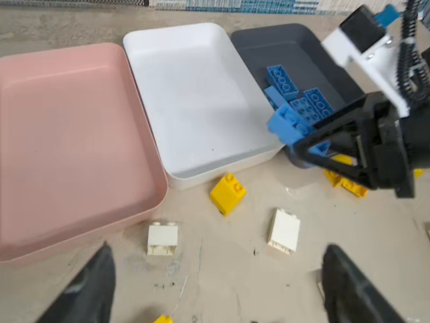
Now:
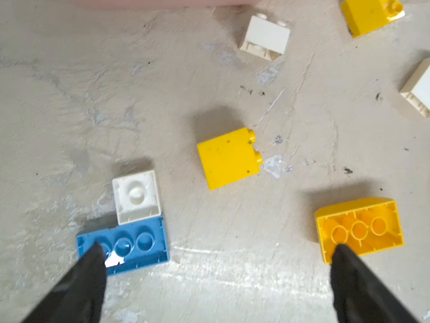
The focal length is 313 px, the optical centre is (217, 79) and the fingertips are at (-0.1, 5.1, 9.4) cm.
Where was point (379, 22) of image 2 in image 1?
[235, 200]
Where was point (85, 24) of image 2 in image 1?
[16, 282]
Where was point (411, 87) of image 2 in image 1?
[270, 237]
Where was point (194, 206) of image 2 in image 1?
out of view
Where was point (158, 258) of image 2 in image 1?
out of view
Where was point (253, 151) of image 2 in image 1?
out of view
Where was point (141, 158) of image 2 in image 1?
out of view
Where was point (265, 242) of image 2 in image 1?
out of view
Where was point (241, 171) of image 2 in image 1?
out of view
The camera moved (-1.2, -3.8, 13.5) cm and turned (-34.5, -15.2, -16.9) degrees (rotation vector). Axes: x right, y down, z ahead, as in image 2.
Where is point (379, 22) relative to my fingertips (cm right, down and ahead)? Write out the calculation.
In image 1: (235, 200)
Lens distortion: small
With the camera's turn undone = (235, 200) rotated by (34.5, 15.2, 16.9) degrees = (312, 20)
Disparity in x = 312 - 379 = -67 px
Pixels from centre = 312 - 217 = 95 px
Depth = (focal length × move right - pixels from centre × move ahead) / disparity = (313 × (-1.2) - 95 × 13.5) / (-67) = (-375.6 - 1282.5) / (-67) = -1658.1 / (-67) = 24.7 cm
Right of the camera ≈ 12.8 cm
Down from the camera ≈ -4.3 cm
Offset = (right, down, depth) - fingertips = (12.8, -4.3, 24.7) - (-0.1, 5.1, 9.4) = (12.9, -9.4, 15.3) cm
Between the fingers? no
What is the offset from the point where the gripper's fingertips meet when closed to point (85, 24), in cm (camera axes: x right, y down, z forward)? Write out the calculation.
In image 1: (16, 282)
Lens distortion: small
With the camera's turn undone = (16, 282) rotated by (34.5, 15.2, 16.9) degrees = (121, 23)
Disparity in x = 121 - 85 = 36 px
Pixels from centre = 121 - 217 = -96 px
Depth = (focal length × move right - pixels from centre × move ahead) / disparity = (313 × (-1.2) - (-96) × 13.5) / 36 = (-375.6 - (-1296)) / 36 = 920.4 / 36 = 25.6 cm
Right of the camera ≈ -10.8 cm
Down from the camera ≈ -4.2 cm
Offset = (right, down, depth) - fingertips = (-10.8, -4.2, 25.6) - (-0.1, 5.1, 9.4) = (-10.7, -9.3, 16.2) cm
Between the fingers? no
